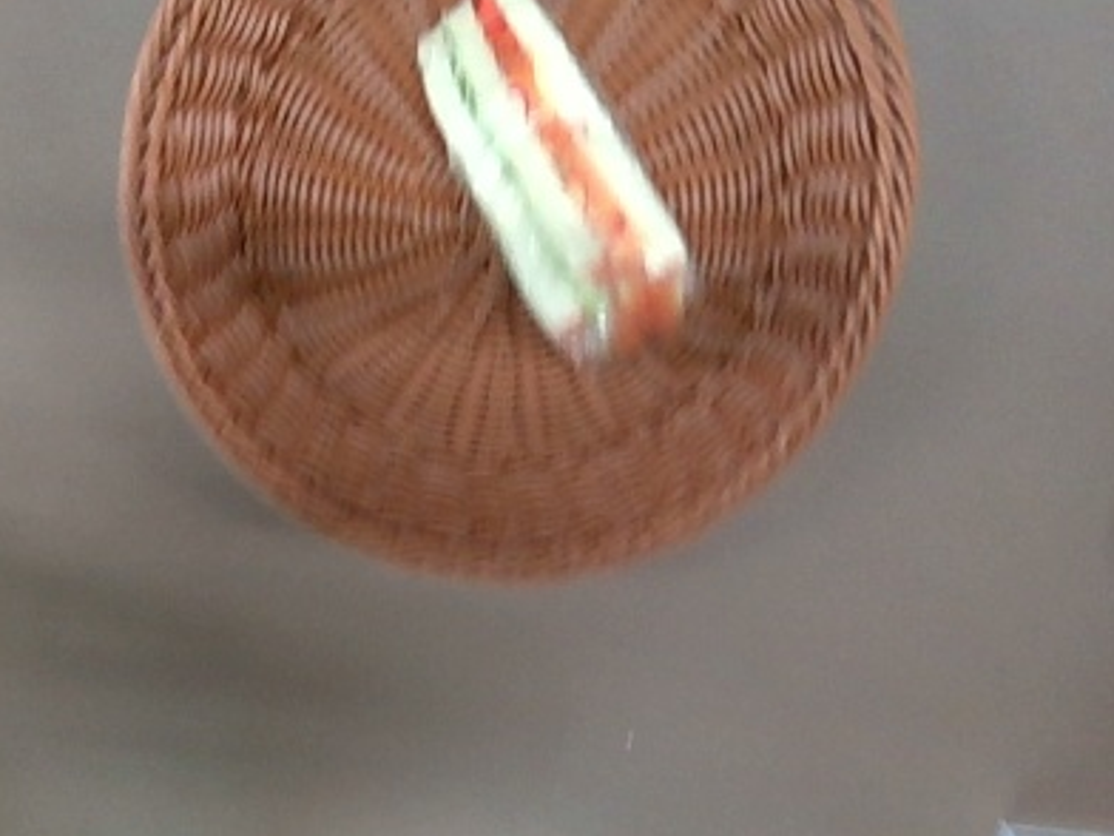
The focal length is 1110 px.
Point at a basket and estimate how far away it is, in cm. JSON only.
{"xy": [265, 291], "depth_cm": 47.4}
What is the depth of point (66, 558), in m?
0.545
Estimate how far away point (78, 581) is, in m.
0.550
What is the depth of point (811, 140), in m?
0.423
